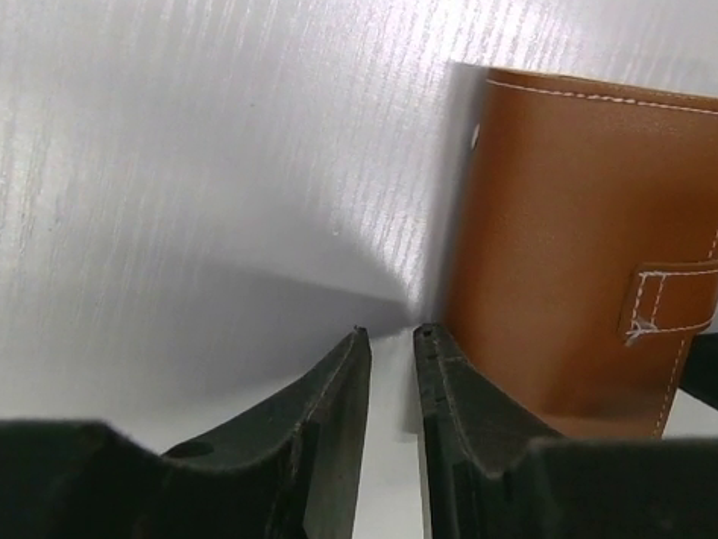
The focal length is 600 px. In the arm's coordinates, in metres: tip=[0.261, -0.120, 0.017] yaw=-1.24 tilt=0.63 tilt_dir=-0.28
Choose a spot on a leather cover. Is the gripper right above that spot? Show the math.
Leather cover: at (604, 192)
Where the gripper would land: (380, 329)
Error right in the image ≈ 0.050 m
Error up in the image ≈ 0.036 m
Image right, in the arm's axes = (cos(yaw), sin(yaw)) = (cos(-1.24), sin(-1.24)) = (0.325, -0.946)
Image up, in the arm's axes = (-sin(yaw), cos(yaw)) = (0.946, 0.325)
Move = error right · image right + error up · image up = 0.050 · (0.325, -0.946) + 0.036 · (0.946, 0.325) = (0.050, -0.036) m
Target = tip + move = (0.261, -0.120) + (0.050, -0.036) = (0.311, -0.156) m
Distance to move = √(0.050² + (-0.036)²) = 0.062 m
Lined up (within 0.02 m)? 0.062 ≥ 0.02, so no
